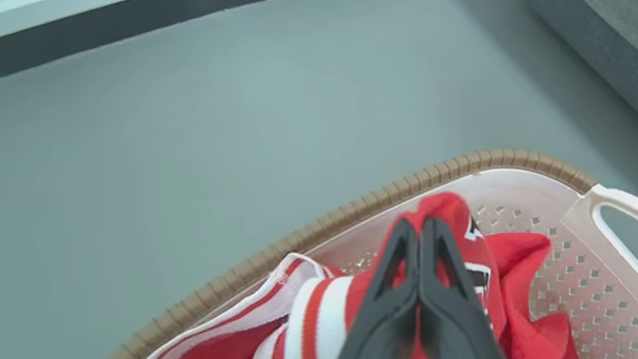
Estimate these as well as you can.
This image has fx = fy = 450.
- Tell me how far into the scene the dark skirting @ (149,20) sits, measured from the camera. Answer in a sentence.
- The distance from the camera to the dark skirting @ (149,20) is 50.7 cm.
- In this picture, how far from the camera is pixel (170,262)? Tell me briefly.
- Judging by eye, pixel (170,262) is 37.8 cm from the camera.
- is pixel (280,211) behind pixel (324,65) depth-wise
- No
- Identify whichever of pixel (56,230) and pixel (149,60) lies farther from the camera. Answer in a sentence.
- Of the pair pixel (56,230) and pixel (149,60), the one farther out is pixel (149,60).
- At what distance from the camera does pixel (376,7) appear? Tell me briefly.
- Measured from the camera, pixel (376,7) is 52.7 cm away.
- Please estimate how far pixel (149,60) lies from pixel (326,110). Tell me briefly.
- The distance separating pixel (149,60) and pixel (326,110) is roughly 18.6 cm.
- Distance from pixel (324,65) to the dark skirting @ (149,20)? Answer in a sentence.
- The real-world distance between the dark skirting @ (149,20) and pixel (324,65) is approximately 18.3 cm.
